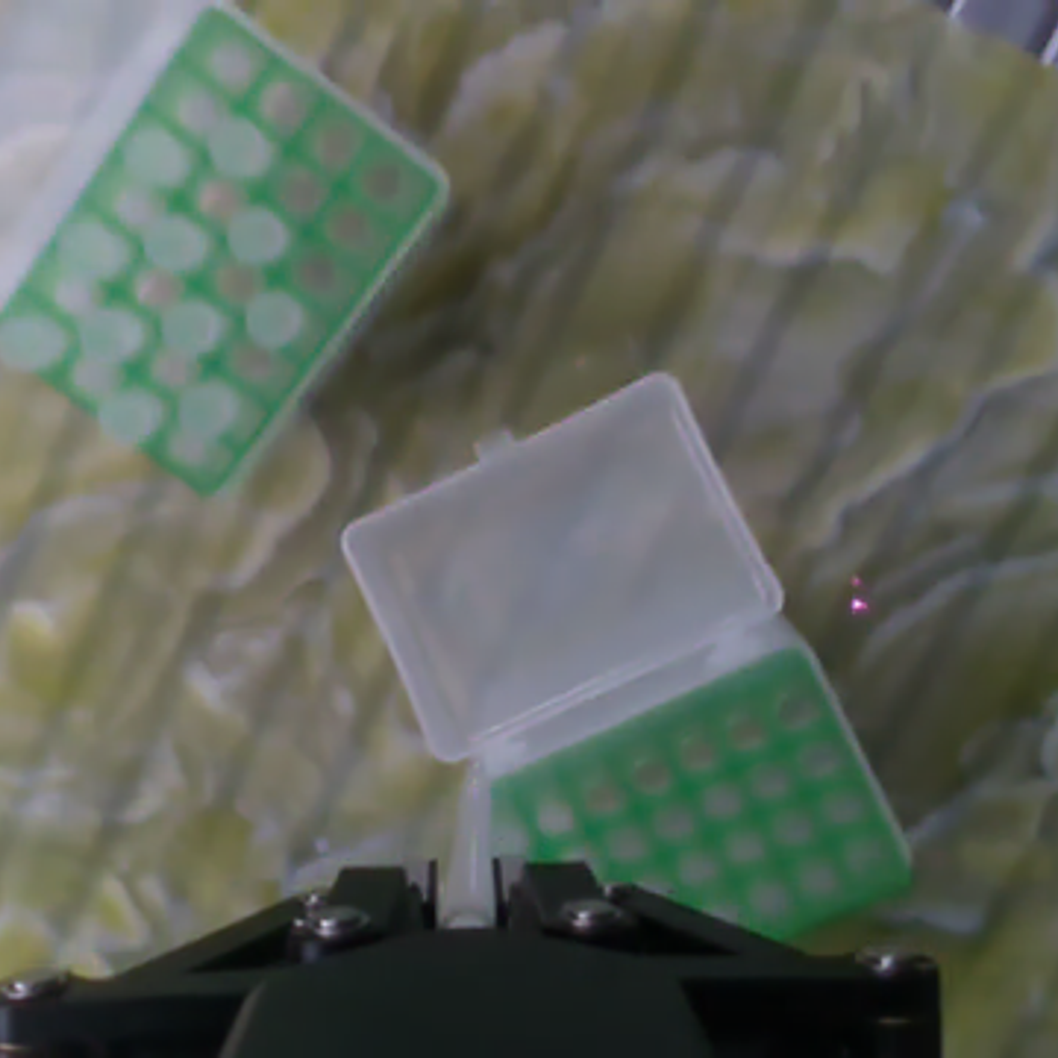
Operator: How long is it, the grid at pixel column 254, row 216? In inches, please.
Robot: 4.8 inches
Operator: Looking at the grid at pixel column 254, row 216, how wide is it? In inches, please.
Robot: 3.3 inches
Operator: What's the distance to the grid at pixel column 254, row 216 from the camera position? In inches, please.
Robot: 15.3 inches
